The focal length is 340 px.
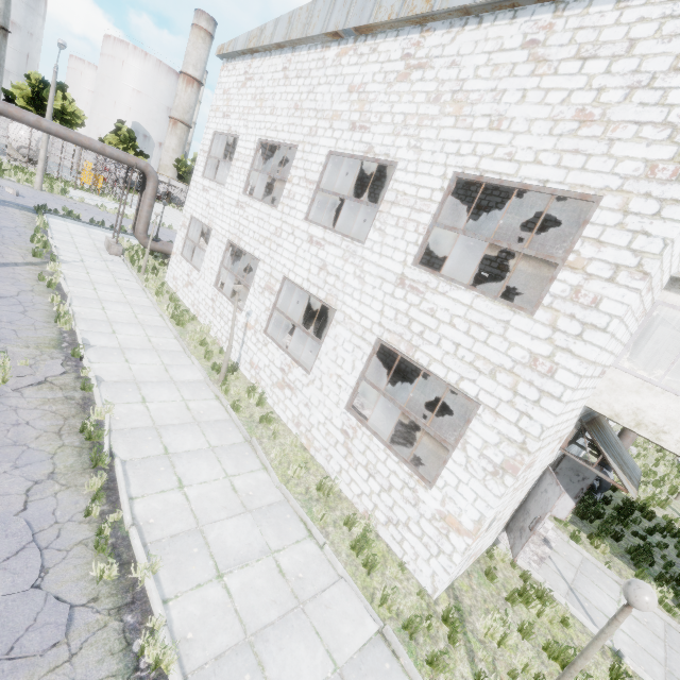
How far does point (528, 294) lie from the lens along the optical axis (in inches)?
575

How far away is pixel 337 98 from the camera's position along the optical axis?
396 inches

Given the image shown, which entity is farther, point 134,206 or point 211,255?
point 134,206

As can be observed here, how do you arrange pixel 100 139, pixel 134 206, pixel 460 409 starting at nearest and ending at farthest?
pixel 460 409
pixel 134 206
pixel 100 139

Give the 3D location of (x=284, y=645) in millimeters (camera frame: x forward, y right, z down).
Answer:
(5070, -832, 4555)

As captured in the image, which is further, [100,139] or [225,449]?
[100,139]

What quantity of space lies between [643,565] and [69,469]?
16.5 metres

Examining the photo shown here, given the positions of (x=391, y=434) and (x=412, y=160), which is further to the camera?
(x=391, y=434)

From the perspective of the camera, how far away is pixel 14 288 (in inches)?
452

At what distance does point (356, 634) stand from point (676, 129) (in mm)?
9133

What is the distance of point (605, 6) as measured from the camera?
5.64 metres

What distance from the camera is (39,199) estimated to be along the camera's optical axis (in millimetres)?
24250

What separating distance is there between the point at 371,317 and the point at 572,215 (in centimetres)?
1101

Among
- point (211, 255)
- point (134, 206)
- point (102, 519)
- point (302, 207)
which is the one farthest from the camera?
point (134, 206)

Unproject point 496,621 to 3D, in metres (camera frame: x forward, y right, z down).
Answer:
(6.74, 3.11, 5.57)

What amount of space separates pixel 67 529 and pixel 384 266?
307 inches

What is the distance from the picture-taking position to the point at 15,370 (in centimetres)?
802

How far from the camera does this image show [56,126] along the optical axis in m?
15.5

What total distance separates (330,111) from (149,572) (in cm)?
1182

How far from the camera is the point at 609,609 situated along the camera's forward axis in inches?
338

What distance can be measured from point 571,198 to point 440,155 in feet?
9.68

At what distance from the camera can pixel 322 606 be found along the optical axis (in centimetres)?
578

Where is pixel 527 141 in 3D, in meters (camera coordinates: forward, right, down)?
(6.30, 3.48, -3.67)
